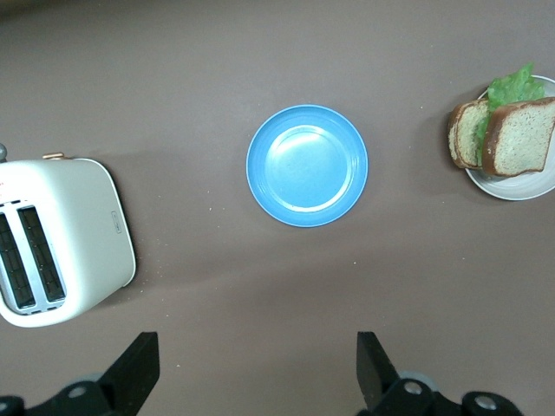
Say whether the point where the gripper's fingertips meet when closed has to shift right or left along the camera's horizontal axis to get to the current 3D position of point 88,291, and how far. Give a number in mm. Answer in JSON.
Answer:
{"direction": "left", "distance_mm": 251}

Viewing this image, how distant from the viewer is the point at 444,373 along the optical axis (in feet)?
2.030

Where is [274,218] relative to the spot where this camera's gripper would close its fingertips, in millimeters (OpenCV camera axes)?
(0, -50, 422)

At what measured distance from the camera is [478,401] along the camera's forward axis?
95mm

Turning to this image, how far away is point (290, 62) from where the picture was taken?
55.0 centimetres

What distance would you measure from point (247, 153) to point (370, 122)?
21.2cm

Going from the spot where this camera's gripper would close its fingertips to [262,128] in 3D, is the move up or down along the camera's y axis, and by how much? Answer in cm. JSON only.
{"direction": "up", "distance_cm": 19.7}

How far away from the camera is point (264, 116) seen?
0.563 metres

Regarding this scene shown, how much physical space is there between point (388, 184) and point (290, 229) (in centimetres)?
18.7

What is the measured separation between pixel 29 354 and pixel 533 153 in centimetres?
93.6

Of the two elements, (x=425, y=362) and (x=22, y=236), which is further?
(x=425, y=362)

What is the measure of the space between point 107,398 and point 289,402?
60.8 cm

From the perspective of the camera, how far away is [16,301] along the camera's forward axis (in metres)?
0.444

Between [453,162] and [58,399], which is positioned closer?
[58,399]

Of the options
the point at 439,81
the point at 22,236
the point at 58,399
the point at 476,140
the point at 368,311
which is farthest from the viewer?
the point at 368,311

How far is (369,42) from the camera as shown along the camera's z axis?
54.4cm

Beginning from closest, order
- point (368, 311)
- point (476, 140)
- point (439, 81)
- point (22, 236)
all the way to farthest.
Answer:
point (22, 236) → point (476, 140) → point (439, 81) → point (368, 311)

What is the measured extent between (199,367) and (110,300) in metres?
0.205

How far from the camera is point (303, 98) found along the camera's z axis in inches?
21.96

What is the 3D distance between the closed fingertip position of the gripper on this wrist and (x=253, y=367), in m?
0.515

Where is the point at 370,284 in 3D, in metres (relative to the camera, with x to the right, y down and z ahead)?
(0.161, 0.130, 0.599)

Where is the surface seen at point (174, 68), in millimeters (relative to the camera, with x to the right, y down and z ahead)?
(-176, -238, 554)

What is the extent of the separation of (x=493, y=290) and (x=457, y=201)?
178 mm

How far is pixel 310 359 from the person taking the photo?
2.034ft

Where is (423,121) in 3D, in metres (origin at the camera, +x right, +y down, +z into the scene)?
(0.239, -0.151, 0.560)

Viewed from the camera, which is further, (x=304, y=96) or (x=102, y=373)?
(x=102, y=373)

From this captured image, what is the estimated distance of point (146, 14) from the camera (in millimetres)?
543
